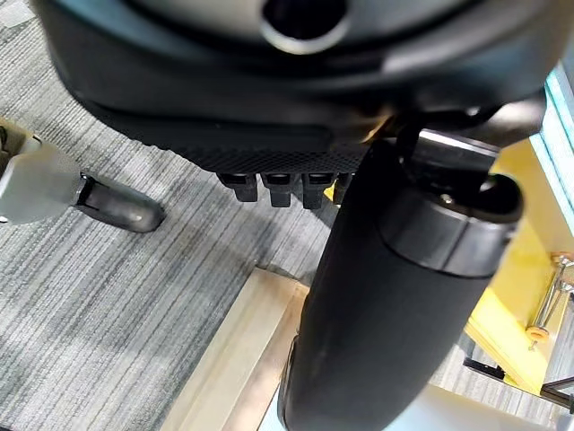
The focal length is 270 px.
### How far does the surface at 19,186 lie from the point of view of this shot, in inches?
8.6 inches

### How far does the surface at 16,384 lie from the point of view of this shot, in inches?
15.3 inches

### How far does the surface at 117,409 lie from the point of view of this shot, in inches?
17.4 inches

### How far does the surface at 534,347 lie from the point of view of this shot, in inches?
28.8 inches

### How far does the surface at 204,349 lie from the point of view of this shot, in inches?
19.4 inches

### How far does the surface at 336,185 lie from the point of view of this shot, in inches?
5.9 inches

